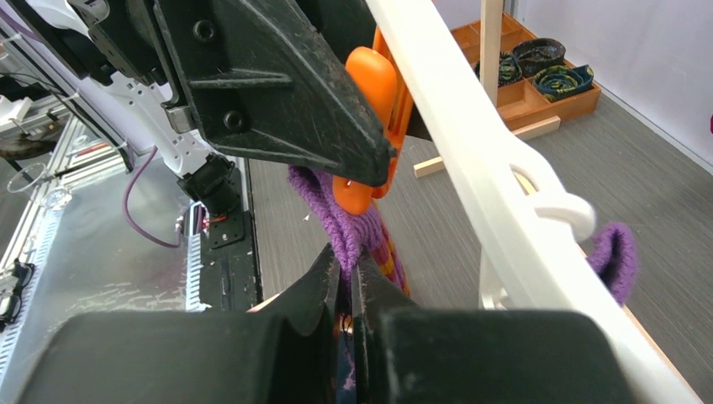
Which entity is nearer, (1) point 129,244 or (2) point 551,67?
(2) point 551,67

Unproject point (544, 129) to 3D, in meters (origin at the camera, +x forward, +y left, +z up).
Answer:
(0.644, -0.343, 0.138)

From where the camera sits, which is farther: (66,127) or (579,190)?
(66,127)

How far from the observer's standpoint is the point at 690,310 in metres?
0.434

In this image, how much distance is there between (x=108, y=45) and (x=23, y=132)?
1.416 metres

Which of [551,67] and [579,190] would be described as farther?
[551,67]

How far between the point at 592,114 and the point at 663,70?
11.2 cm

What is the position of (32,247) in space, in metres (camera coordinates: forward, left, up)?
(0.814, 0.724, -0.093)

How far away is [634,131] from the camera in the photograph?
61.1 centimetres

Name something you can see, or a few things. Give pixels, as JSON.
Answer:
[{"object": "purple sock", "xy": [324, 198]}]

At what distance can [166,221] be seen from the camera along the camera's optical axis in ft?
2.491

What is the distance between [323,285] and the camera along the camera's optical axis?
97mm

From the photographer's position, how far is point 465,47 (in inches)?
31.23

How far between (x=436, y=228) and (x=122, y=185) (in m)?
0.759

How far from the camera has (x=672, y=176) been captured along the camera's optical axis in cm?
54.5

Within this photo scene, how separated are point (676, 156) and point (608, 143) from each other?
92mm

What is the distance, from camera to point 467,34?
2.691 ft

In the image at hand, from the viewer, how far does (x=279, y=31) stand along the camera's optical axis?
0.092 meters
